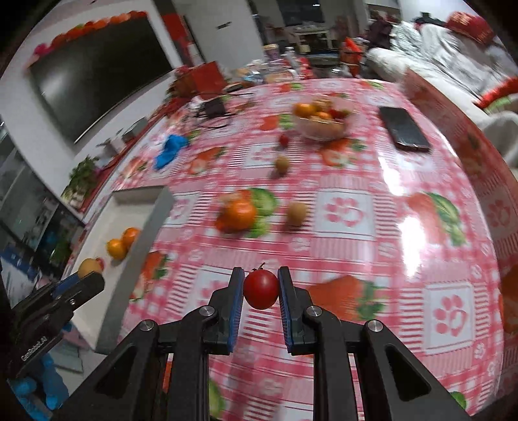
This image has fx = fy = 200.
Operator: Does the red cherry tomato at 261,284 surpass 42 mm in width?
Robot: no
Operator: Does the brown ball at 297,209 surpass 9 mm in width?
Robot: yes
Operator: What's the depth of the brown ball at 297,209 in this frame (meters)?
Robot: 0.209 m
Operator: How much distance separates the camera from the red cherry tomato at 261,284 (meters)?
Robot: 0.111 m
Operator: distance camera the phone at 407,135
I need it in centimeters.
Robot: 25.4 cm
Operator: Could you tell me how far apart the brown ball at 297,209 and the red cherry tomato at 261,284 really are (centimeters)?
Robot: 11.6 cm
